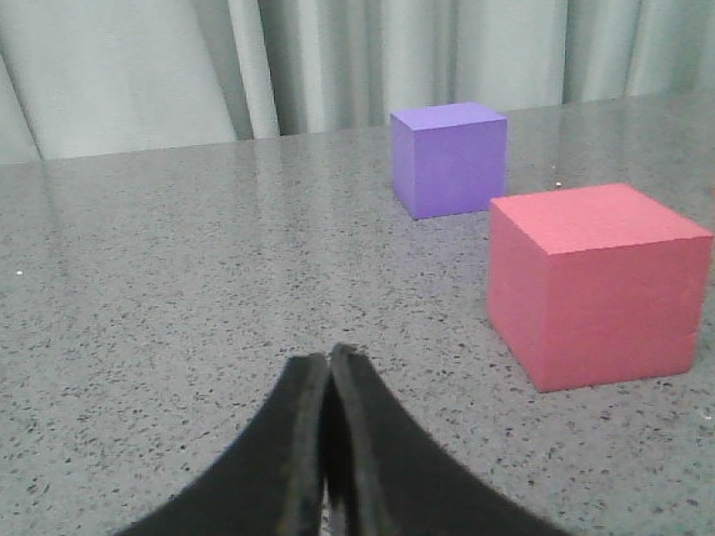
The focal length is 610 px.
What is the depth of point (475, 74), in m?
0.662
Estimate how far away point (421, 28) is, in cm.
62.0
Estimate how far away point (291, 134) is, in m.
0.667
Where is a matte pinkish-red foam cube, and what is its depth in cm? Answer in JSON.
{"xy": [598, 269], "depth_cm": 21.5}
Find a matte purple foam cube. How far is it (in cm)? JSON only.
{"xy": [448, 149], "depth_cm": 38.4}
